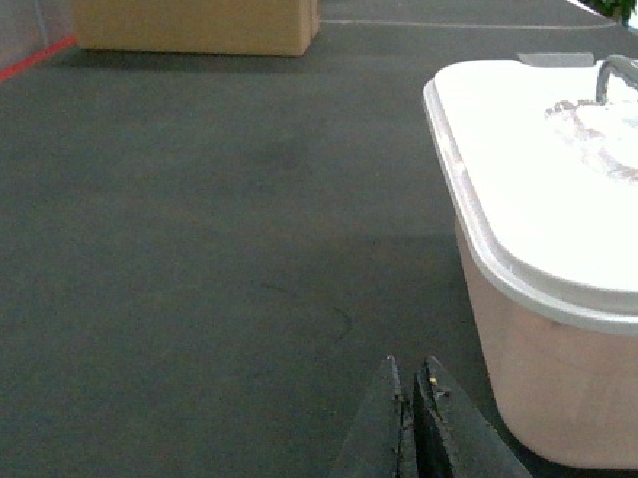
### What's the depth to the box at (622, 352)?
10.1 inches

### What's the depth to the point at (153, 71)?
43.1 inches

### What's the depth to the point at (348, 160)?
29.3 inches

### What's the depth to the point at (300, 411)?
15.2 inches

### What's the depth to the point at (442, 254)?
21.3 inches

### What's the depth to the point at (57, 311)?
19.2 inches

